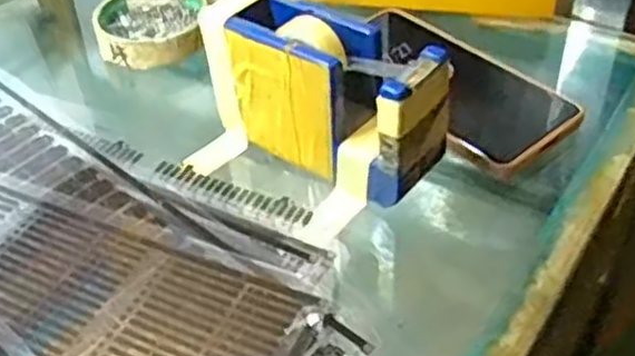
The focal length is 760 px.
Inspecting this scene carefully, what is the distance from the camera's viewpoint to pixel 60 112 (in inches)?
19.37

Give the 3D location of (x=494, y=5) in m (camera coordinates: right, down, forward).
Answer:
(0.125, -0.123, 0.549)

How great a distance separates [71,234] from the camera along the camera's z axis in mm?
409

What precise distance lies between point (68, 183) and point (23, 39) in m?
0.472

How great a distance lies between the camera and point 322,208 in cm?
41.4

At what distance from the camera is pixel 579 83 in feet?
1.828

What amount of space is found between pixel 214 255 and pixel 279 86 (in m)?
0.097

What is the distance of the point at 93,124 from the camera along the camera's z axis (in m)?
0.479

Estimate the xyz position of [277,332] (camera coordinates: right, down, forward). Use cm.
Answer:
(-1.9, 7.3, 35.5)

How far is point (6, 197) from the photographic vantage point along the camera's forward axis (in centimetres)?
43.3

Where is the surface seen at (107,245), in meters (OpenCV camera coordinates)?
(-0.113, 0.036, 0.402)

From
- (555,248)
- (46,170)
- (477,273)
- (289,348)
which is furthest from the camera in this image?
(477,273)

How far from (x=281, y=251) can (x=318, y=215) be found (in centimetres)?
3.3

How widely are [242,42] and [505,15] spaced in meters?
0.229

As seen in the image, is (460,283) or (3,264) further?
(460,283)

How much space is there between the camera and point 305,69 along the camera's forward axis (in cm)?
38.7

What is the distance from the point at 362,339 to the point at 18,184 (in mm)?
230

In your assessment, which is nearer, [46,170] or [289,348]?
[289,348]

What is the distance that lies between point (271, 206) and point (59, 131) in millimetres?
155

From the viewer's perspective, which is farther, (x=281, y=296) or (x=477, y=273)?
(x=477, y=273)

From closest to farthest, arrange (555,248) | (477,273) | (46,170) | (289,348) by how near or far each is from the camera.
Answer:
(289,348)
(555,248)
(46,170)
(477,273)

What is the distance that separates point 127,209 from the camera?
0.421 m

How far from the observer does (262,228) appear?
404mm
